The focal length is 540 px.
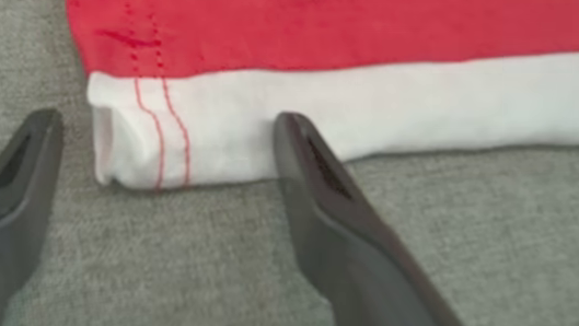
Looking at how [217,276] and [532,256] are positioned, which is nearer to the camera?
[217,276]

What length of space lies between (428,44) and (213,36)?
0.049m

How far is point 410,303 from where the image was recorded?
0.075 metres

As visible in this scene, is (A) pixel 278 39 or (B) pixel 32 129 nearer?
(B) pixel 32 129

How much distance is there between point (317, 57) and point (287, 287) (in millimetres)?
46

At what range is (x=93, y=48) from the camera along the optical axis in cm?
9.2

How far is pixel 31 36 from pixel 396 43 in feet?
0.252

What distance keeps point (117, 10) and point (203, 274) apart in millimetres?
51

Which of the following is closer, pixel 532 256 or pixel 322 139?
pixel 322 139

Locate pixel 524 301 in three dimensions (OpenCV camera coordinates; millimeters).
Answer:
(44, 26, 120)

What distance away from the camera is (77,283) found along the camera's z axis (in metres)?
0.085

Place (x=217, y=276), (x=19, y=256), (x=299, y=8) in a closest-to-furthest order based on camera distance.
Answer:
(x=19, y=256)
(x=217, y=276)
(x=299, y=8)

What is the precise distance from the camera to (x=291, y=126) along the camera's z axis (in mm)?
100

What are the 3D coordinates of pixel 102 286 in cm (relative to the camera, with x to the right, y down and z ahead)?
(-3.0, 2.1, 8.6)

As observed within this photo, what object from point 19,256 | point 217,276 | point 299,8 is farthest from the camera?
point 299,8

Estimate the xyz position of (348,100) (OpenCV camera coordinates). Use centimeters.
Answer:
(1.1, -1.3, 11.1)

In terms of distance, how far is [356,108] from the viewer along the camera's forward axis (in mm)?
111

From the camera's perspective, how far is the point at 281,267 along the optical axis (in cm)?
10.0

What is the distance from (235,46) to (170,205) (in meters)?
0.035

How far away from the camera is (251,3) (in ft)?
0.365

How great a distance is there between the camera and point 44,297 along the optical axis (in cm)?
8.2

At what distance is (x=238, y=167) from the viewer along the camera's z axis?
0.099 m
